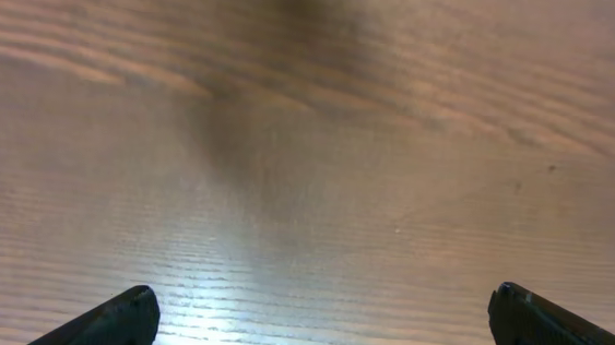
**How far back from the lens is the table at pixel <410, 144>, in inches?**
11.0 inches

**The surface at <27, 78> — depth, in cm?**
23.6 centimetres

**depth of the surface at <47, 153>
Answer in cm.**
23.6 centimetres

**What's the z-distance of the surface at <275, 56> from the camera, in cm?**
26.4 centimetres

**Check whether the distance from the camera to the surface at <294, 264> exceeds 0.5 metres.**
no

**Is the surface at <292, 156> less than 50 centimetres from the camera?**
yes

